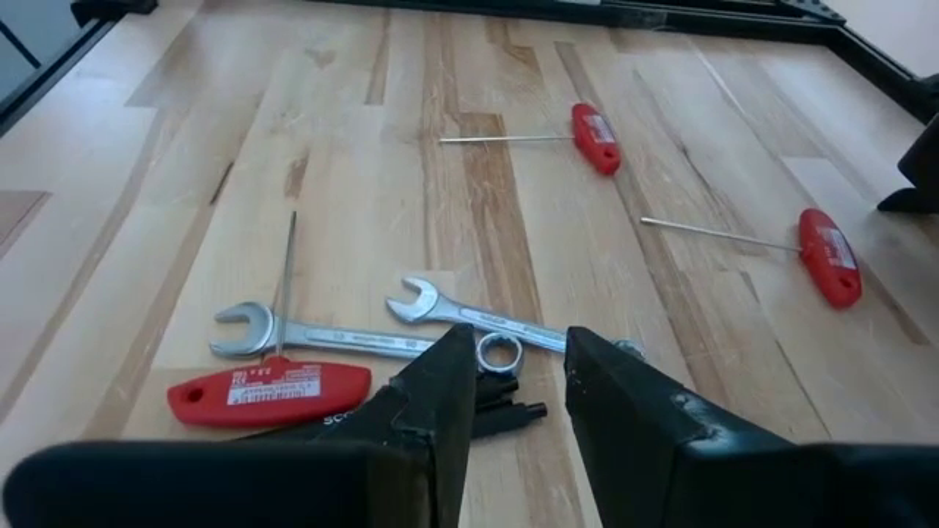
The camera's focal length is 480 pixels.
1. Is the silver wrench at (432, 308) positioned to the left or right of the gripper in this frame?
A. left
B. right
A.
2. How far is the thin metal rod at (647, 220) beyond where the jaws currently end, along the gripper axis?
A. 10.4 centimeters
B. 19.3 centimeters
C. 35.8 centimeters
B.
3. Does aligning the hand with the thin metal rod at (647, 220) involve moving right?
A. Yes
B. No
A.
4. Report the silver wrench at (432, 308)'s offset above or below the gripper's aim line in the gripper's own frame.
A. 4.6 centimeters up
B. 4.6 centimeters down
B.
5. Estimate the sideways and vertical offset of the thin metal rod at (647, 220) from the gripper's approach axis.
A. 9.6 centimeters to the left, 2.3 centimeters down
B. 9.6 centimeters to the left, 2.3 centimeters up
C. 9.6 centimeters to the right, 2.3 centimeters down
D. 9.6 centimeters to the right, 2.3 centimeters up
C.
